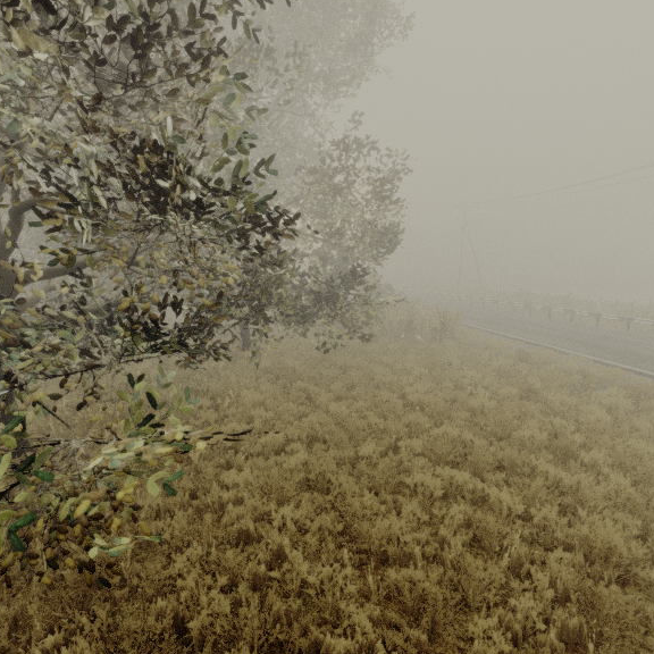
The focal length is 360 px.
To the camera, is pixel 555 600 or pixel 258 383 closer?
pixel 555 600

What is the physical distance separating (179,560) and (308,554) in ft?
5.53

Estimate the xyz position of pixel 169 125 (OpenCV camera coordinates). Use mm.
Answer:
(-1332, -1700, 3031)

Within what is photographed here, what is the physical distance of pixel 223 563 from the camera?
4.53m

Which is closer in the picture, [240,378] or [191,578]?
[191,578]

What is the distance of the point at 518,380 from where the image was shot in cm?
1164

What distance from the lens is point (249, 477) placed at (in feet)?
21.1

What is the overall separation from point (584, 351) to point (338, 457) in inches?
571

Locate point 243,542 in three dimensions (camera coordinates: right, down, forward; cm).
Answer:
(-128, 327, 546)

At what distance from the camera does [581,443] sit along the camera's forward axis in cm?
794

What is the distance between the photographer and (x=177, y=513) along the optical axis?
18.6 feet

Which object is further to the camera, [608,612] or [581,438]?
[581,438]

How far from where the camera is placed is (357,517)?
5.62 meters

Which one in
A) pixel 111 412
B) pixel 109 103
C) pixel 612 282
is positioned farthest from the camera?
pixel 612 282

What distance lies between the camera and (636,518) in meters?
5.70

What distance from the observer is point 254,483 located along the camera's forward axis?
6605mm

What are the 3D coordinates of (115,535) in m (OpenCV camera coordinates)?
(-2.80, 2.76, 4.68)

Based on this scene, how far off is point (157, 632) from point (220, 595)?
0.67 meters

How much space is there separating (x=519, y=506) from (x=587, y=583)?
4.27 ft

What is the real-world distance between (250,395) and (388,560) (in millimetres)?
6051

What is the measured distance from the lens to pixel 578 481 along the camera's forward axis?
6.48 meters

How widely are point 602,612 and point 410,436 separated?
454cm

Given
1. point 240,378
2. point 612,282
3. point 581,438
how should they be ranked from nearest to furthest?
point 581,438 < point 240,378 < point 612,282
